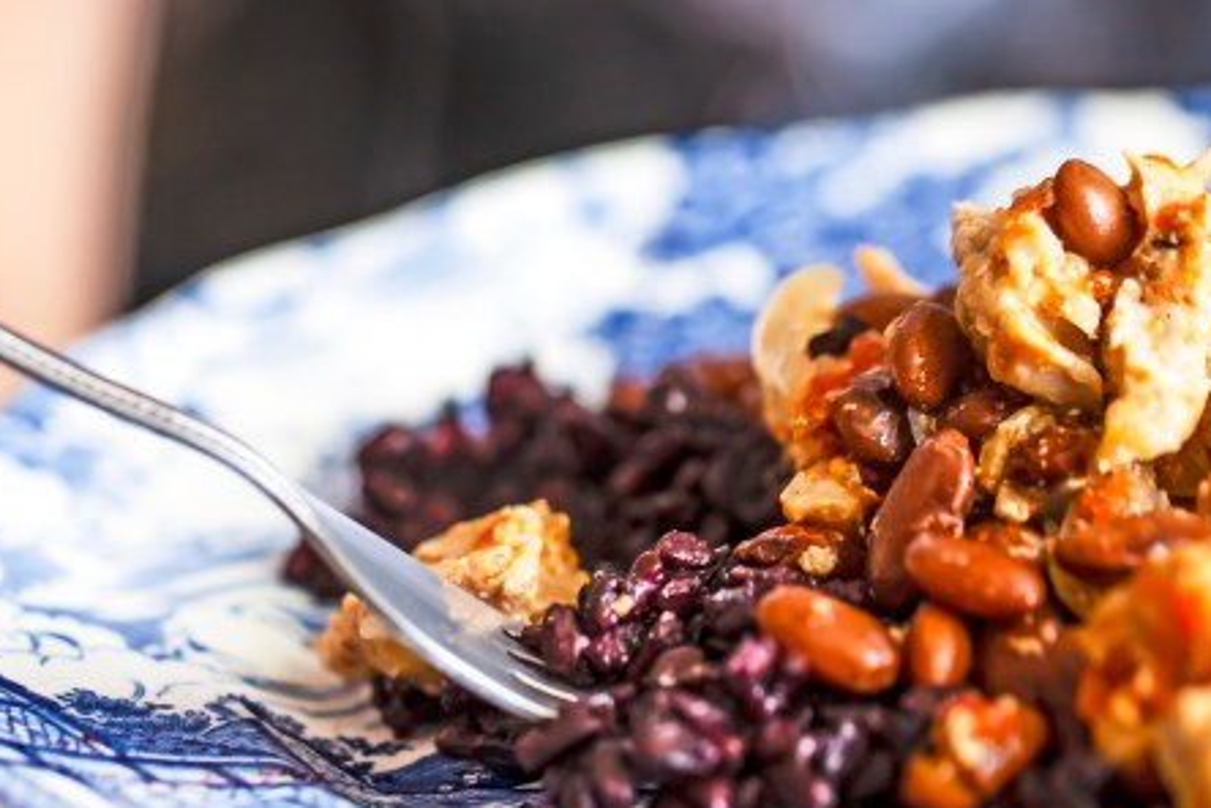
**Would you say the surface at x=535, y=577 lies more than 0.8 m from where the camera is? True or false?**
False

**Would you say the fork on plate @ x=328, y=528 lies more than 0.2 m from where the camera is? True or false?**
True

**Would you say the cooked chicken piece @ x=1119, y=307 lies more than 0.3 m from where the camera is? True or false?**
True

